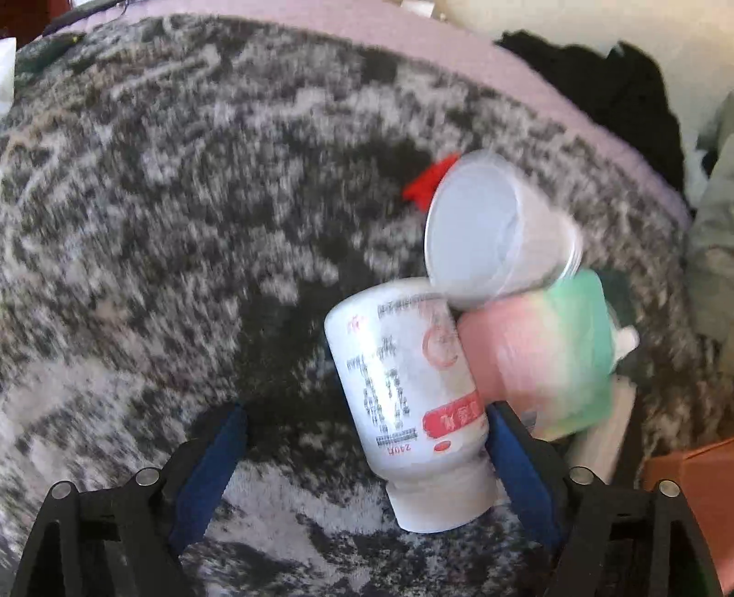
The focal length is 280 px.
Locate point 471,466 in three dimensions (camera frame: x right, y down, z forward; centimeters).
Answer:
(3.5, 4.9, 8.8)

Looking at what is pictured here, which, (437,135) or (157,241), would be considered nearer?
(157,241)

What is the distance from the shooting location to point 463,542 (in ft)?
0.355

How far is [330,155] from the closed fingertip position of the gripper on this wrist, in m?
0.110

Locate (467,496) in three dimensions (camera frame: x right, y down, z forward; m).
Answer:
(0.034, 0.059, 0.086)

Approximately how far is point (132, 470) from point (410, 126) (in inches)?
8.21

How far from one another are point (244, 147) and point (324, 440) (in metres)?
0.134

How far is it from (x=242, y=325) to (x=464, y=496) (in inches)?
3.92

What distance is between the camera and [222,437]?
0.276ft

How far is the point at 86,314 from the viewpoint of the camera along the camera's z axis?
0.098 m

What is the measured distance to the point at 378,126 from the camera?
0.148 metres

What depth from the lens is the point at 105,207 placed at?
112 millimetres

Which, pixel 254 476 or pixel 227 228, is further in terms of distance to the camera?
pixel 227 228

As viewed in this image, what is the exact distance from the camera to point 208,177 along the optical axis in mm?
125

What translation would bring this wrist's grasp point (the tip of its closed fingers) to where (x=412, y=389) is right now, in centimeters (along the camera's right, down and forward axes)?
(1.5, -1.3, -4.3)

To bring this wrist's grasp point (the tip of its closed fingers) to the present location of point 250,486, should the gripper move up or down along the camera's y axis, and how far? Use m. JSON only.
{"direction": "down", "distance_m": 0.027}

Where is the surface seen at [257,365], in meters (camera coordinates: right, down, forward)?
(-0.038, 0.020, 0.113)

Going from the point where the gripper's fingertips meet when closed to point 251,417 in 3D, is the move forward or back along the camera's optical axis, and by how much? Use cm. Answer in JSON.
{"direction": "back", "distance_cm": 2.5}

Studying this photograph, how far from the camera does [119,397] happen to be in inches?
3.68

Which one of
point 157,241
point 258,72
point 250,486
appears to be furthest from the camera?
point 258,72

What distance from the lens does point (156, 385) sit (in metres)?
0.100

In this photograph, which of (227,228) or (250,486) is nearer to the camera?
(250,486)

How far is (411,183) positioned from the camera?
0.142m

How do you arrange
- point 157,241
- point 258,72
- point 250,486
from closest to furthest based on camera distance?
point 250,486
point 157,241
point 258,72

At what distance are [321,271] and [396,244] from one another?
34mm

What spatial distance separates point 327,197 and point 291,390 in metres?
0.082

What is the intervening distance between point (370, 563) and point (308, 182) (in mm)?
164
